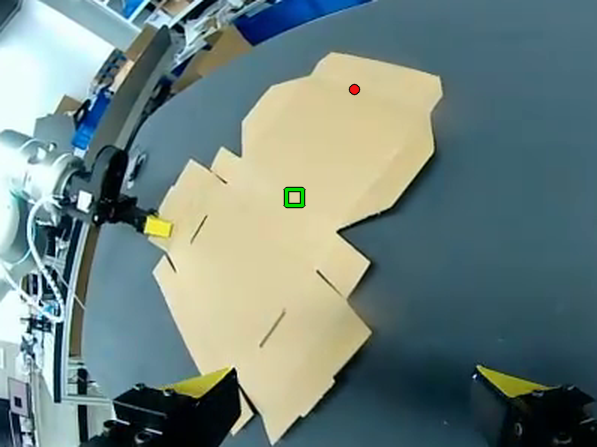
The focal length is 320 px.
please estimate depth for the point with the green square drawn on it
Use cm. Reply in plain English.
The point with the green square drawn on it sits about 32.3 cm away.

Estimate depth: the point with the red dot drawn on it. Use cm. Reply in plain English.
I'd estimate 33.5 cm.

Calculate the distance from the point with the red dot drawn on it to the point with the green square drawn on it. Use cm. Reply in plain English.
Looks like 14.2 cm.

